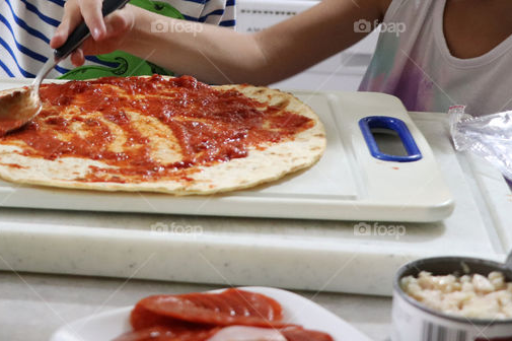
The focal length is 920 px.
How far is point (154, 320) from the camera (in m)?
0.65
